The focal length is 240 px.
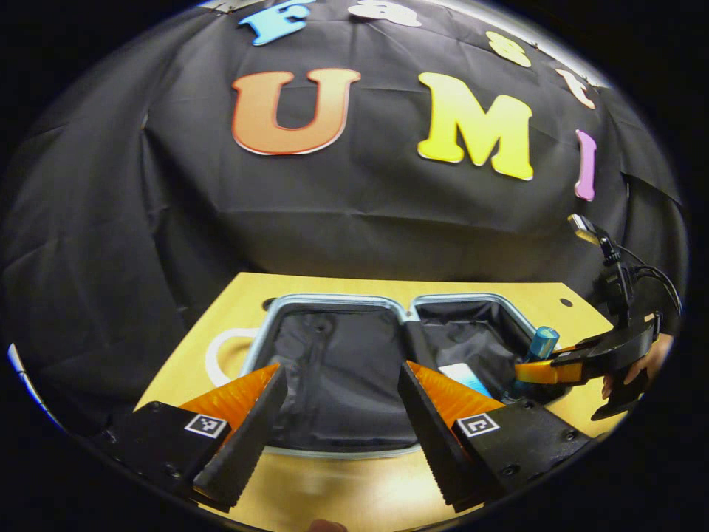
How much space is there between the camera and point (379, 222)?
50.8 centimetres

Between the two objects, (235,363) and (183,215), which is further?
(183,215)

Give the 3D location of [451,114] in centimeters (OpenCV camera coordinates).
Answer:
(22.3, -39.1, 39.2)

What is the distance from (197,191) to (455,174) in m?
0.602

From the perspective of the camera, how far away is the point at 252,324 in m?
0.369

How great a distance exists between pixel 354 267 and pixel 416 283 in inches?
6.49

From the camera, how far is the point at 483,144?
0.417 metres

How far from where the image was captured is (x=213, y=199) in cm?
46.1

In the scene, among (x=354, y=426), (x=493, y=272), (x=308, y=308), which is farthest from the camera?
(x=493, y=272)

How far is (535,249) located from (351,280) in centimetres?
55.3

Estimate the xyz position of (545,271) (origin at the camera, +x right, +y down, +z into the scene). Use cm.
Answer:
(63.0, 1.8, 58.4)

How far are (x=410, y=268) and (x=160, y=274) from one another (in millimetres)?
651

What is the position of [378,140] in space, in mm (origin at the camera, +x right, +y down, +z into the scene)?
(53, -304, 431)

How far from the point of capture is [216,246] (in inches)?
20.58

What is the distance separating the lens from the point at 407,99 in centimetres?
38.5

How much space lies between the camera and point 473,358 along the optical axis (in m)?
0.321

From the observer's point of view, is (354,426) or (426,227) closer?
(354,426)

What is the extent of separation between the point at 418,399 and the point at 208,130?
2.107ft

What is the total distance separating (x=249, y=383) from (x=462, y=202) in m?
0.543

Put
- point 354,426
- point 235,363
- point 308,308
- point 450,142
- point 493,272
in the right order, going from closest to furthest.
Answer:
point 354,426 → point 235,363 → point 308,308 → point 450,142 → point 493,272

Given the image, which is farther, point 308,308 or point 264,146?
point 264,146

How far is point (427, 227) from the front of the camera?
1.679 feet

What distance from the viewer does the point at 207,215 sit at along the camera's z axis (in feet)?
1.568
